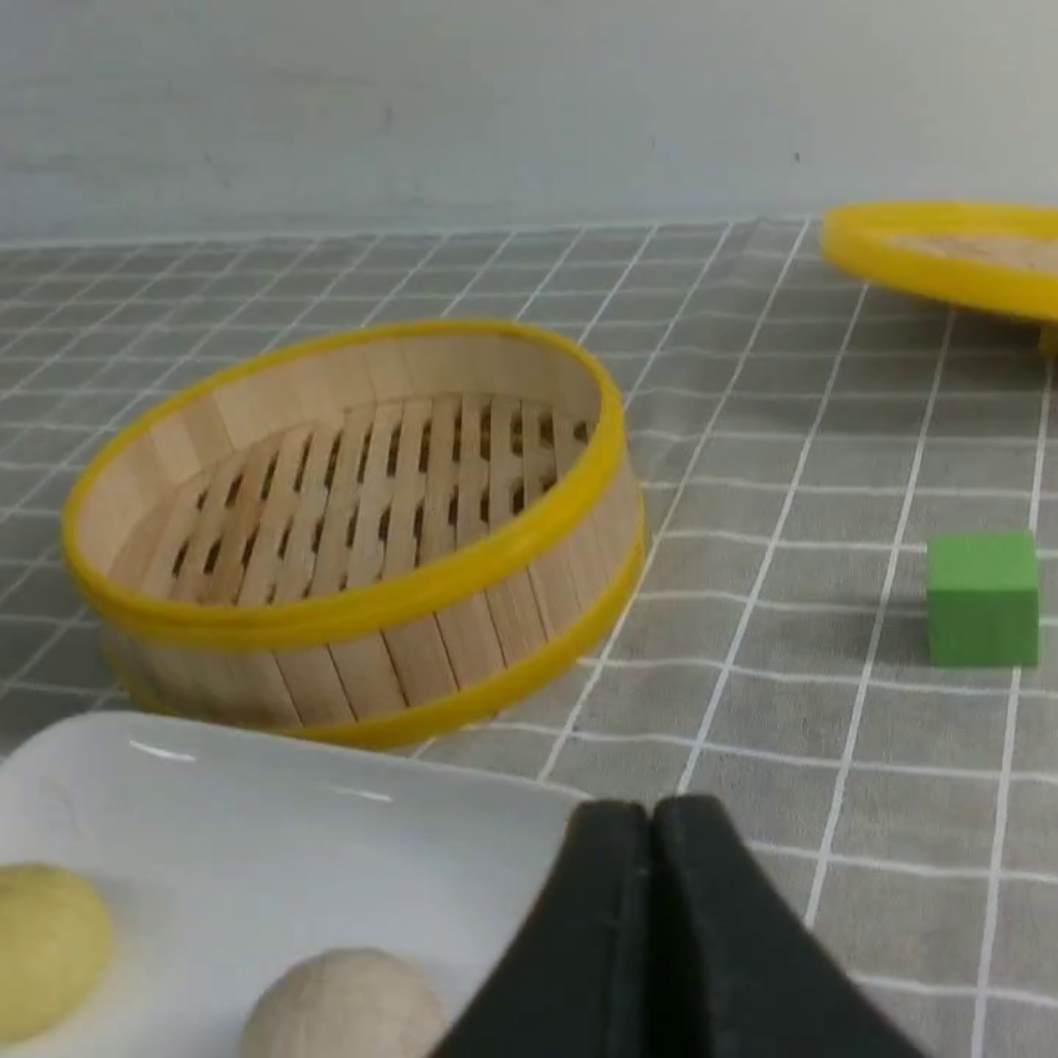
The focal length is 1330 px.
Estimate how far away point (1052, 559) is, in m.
0.506
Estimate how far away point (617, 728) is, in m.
0.466
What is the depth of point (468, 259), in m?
0.877
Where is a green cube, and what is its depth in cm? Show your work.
Position in the image: (985, 567)
Edge pixels: (983, 532), (983, 666)
Size in pixels = 666 − 532 = 134 px
True size ≈ 4.6 cm
Depth = focal length × true size ÷ size in pixels = 1330 × 4.6 ÷ 134 = 45.7 cm
